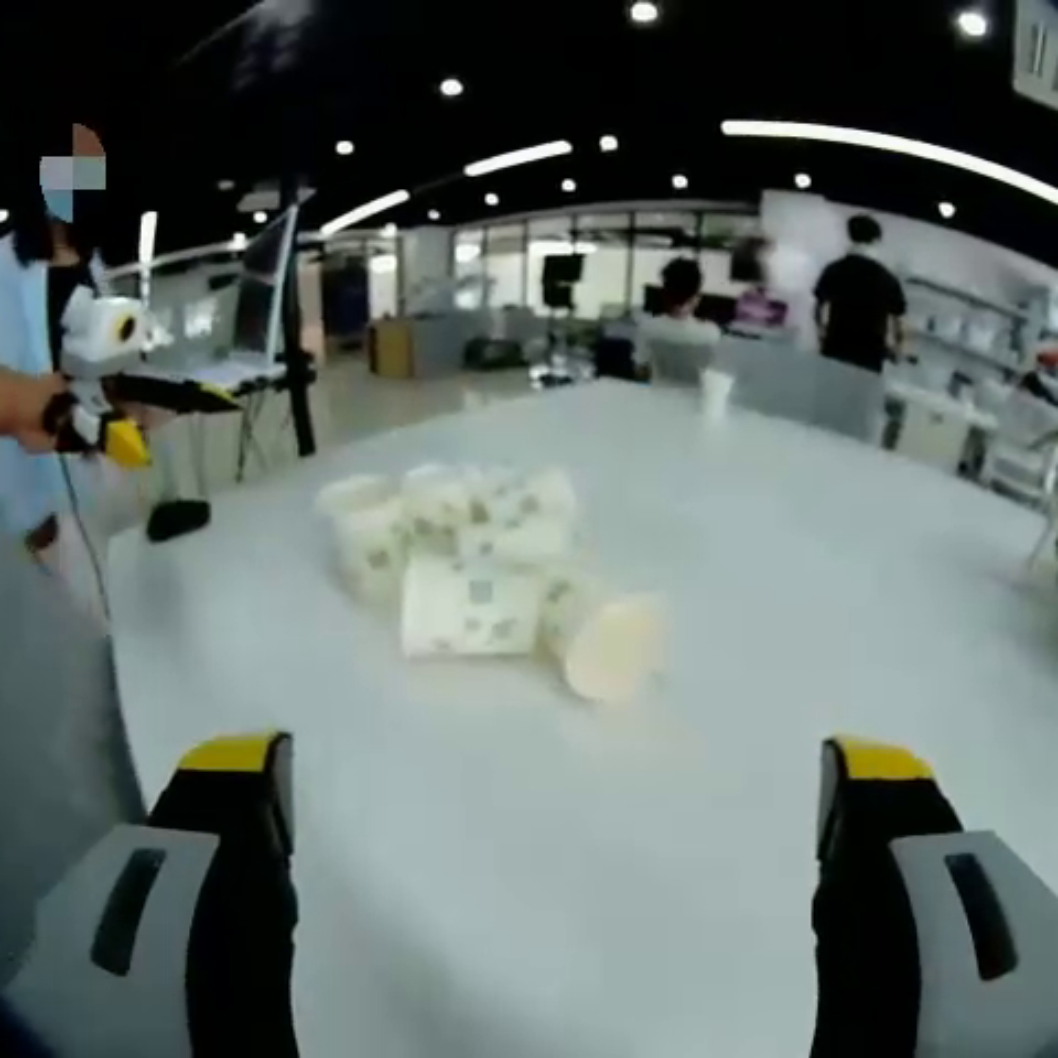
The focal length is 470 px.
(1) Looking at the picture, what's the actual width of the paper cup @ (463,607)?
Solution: About 56 mm.
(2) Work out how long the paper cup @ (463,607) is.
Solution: About 85 mm.
